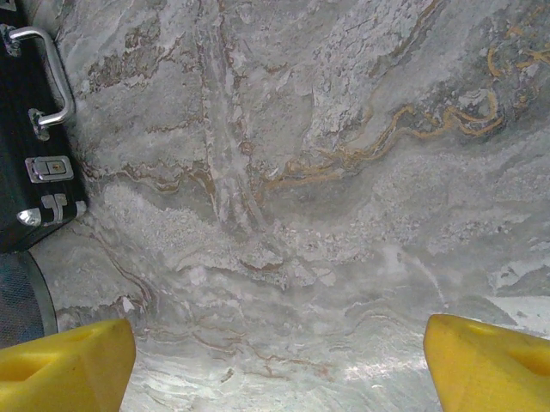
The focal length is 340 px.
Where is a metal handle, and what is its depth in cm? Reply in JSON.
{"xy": [18, 34], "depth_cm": 34.8}
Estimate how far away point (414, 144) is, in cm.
17.2
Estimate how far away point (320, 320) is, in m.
0.225
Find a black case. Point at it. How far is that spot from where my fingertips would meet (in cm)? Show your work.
Where the fingertips would meet: pixel (280, 333), depth ≈ 9.3 cm
Black case: pixel (43, 195), depth ≈ 33.4 cm
Ahead = object depth − fingertip depth = 33.4 − 9.3 = 24.1 cm
Right of the fingertips ≈ -23.5 cm
Down from the fingertips ≈ -4.7 cm
Total distance = √(ahead² + right² + down²) = √(24.1² + (-23.5)² + (-4.7)²) = 34.0 cm
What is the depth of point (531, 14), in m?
0.137
